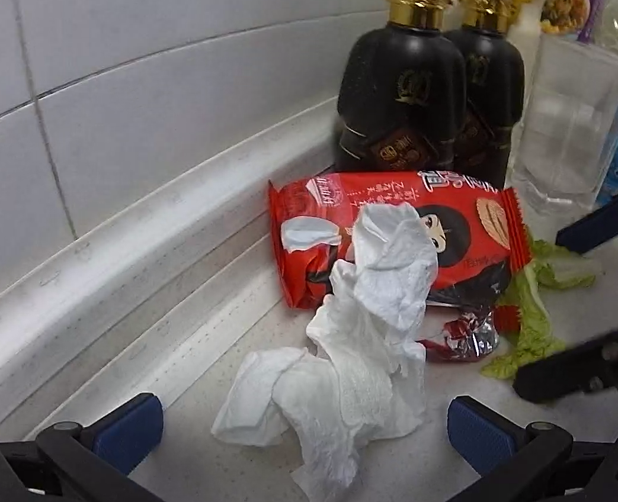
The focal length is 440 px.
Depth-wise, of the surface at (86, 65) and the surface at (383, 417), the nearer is the surface at (86, 65).
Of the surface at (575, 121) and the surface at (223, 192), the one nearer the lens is the surface at (223, 192).
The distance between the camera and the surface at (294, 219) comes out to 16.8 centimetres.
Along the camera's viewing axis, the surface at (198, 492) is 12.2 centimetres out.
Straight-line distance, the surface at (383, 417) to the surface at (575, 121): 25.1 centimetres.
